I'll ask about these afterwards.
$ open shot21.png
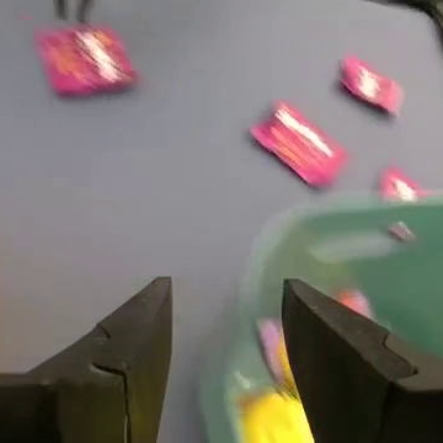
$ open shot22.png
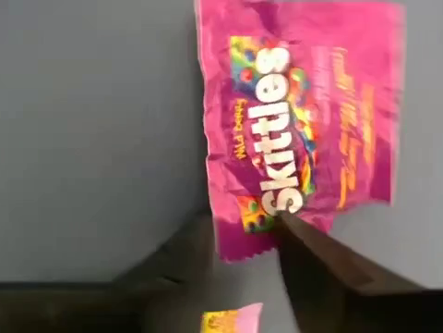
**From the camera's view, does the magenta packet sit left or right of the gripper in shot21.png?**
Left

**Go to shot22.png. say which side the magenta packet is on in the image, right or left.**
Right

